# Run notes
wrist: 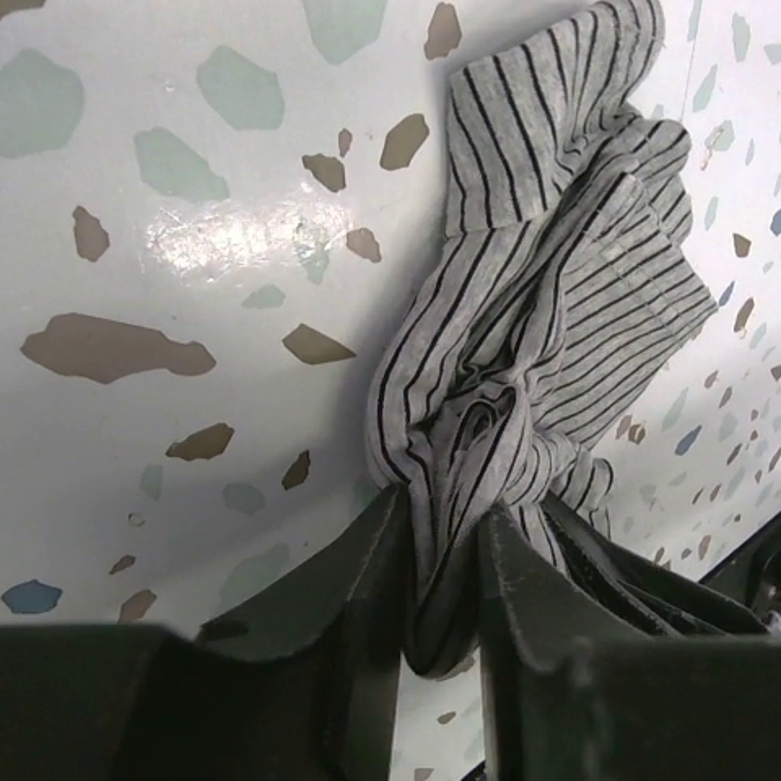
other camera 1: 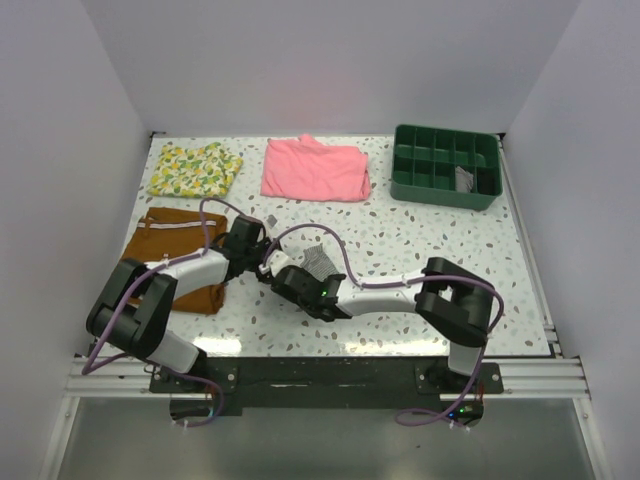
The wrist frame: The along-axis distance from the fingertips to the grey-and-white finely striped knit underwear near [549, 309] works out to 3.1 cm.
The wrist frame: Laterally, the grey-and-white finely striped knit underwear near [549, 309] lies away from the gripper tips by 2.5 cm to the right.
